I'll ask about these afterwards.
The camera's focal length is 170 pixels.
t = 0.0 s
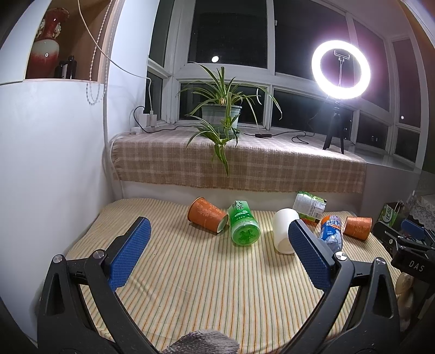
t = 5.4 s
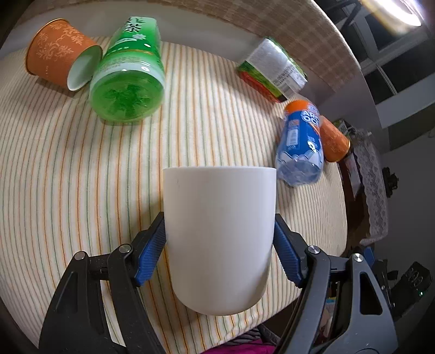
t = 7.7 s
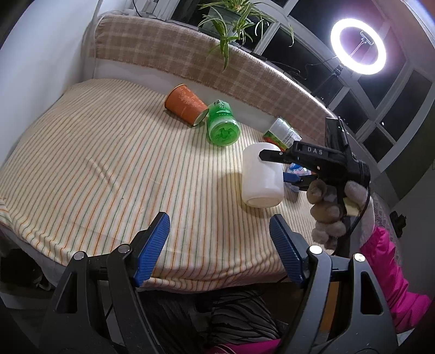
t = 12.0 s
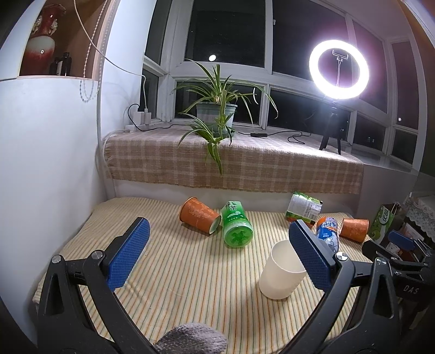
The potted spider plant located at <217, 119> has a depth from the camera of 41.7cm.
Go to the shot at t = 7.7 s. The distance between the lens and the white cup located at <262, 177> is 25.3cm.
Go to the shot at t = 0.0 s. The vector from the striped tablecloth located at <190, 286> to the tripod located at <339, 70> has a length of 83.7cm.
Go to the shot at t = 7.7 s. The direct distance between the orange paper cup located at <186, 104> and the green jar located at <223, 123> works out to 9.0cm.
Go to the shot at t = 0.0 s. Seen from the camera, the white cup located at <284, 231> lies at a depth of 32.2cm.
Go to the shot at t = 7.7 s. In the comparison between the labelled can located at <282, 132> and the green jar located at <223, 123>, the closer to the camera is the green jar.
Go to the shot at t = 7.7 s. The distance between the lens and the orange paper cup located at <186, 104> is 33.1cm.
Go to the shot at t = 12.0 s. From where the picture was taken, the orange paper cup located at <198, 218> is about 37.6cm away.
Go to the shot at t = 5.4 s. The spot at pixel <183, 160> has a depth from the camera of 15.9cm.
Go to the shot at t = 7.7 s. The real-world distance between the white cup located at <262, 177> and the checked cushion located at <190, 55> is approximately 35.1cm.
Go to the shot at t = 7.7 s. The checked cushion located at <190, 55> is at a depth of 34.8cm.
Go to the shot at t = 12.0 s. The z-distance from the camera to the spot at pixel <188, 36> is 92.4cm.
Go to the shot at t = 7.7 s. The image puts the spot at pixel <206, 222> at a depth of 23.4cm.
